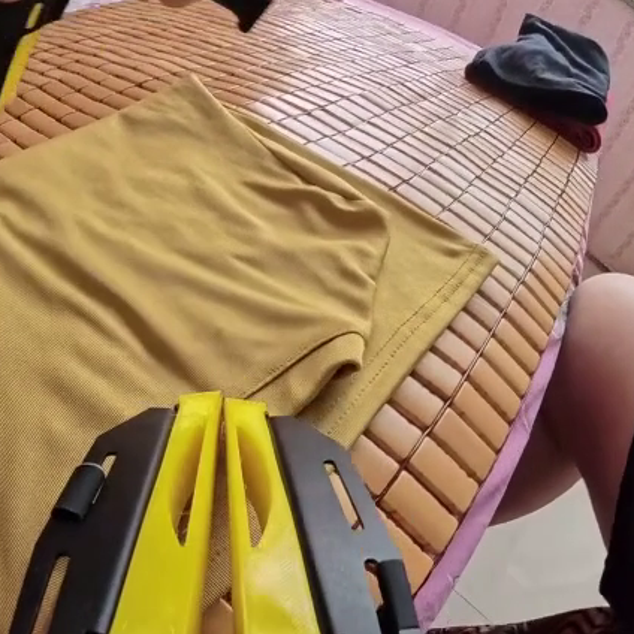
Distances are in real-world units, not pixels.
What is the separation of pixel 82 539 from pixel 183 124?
13.65 inches

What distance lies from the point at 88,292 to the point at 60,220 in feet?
0.23

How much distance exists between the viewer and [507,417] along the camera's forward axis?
23.5 centimetres

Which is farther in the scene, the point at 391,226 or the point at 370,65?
the point at 370,65

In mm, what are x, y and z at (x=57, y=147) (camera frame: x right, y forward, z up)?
(-201, 289, 148)

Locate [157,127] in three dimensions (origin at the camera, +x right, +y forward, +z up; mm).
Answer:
(-126, 325, 165)

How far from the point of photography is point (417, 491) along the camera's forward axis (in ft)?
0.61

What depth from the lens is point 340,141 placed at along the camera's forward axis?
383mm

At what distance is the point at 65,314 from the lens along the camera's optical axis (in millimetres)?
193

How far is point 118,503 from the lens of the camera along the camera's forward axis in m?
0.07

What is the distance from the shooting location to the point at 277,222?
277mm

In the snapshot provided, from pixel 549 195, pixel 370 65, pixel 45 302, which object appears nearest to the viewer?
pixel 45 302

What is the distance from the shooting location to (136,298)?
209 mm

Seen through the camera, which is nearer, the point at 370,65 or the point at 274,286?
the point at 274,286

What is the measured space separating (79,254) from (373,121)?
33.5cm

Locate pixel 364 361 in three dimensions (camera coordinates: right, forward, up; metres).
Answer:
(0.025, 0.222, -0.023)

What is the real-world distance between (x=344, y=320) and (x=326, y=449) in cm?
13.5

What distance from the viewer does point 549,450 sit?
38.5 cm

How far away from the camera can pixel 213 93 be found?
397 mm

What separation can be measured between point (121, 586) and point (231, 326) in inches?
6.35

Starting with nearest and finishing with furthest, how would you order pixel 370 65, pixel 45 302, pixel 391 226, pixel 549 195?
pixel 45 302 < pixel 391 226 < pixel 549 195 < pixel 370 65

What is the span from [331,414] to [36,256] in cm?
19.3
